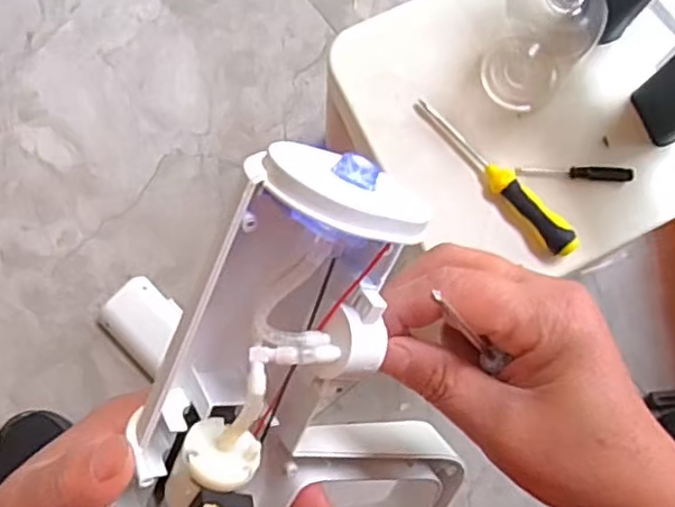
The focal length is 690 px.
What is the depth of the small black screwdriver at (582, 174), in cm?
52.4
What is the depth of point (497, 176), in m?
0.51
